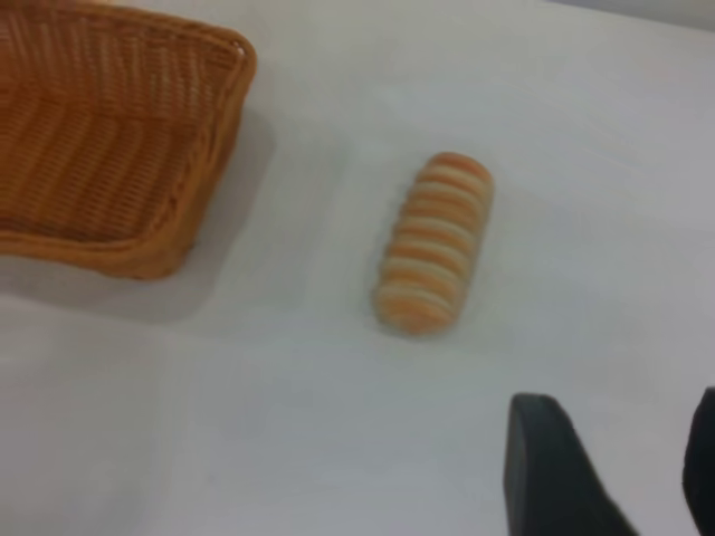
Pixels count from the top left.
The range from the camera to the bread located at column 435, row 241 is 46.8 cm.
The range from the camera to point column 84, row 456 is 44.2 cm.
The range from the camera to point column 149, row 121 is 55.4 cm.
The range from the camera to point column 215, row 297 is 49.6 cm.
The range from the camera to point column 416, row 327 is 46.2 cm.
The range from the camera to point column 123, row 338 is 48.1 cm.
